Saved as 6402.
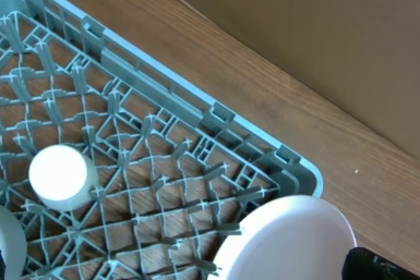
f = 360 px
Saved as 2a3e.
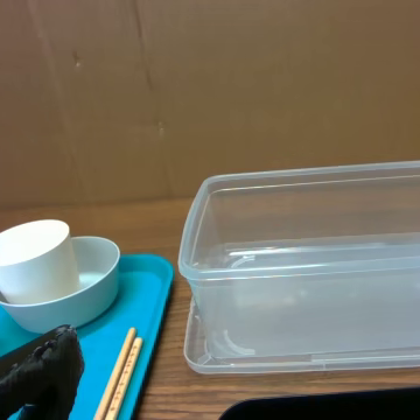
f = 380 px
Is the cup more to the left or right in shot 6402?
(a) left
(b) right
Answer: (a) left
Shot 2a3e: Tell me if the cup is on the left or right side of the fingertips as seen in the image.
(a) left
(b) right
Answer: (a) left
